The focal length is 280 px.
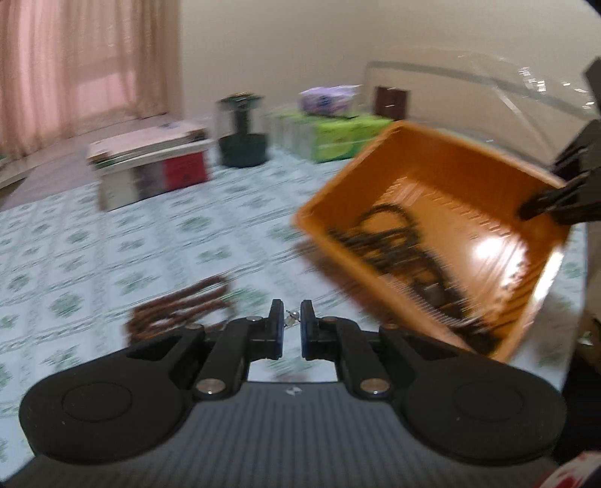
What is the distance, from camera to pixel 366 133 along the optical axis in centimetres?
63.2

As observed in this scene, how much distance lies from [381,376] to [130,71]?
2110 mm

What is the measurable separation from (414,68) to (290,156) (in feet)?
4.249

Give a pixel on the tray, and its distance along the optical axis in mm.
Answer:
(345, 176), 324 mm

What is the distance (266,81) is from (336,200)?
49.72 inches

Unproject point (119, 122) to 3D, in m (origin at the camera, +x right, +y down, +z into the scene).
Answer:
(-1.197, -0.791, 1.541)

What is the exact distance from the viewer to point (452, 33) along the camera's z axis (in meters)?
1.050

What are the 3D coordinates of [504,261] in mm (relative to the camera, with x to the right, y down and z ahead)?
(218, 25, 230)

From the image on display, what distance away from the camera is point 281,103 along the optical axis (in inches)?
55.81

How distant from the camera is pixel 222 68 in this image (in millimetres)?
1156

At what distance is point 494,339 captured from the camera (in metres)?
0.163

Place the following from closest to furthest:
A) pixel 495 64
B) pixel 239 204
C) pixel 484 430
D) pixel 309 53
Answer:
1. pixel 484 430
2. pixel 239 204
3. pixel 495 64
4. pixel 309 53

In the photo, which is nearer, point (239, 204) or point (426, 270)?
point (426, 270)

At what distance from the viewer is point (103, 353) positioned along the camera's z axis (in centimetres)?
19.1

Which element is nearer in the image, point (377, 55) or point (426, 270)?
point (426, 270)

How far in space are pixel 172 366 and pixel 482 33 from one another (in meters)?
1.712

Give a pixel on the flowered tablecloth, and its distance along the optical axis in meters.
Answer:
[113,243], 0.336 meters

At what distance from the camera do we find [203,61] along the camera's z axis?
1.091 metres

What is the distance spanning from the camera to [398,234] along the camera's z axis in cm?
30.6
